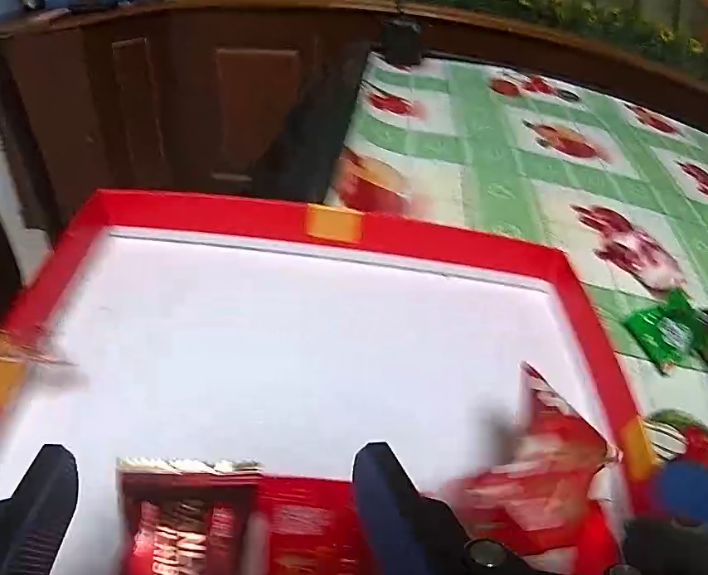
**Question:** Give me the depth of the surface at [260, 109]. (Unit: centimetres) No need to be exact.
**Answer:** 140

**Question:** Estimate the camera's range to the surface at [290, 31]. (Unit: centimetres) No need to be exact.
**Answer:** 125

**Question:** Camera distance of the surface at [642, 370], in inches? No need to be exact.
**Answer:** 10

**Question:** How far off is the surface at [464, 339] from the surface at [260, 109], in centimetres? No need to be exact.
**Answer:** 131

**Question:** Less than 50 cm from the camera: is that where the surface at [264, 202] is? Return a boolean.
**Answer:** true

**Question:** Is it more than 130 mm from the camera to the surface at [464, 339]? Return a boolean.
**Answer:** true

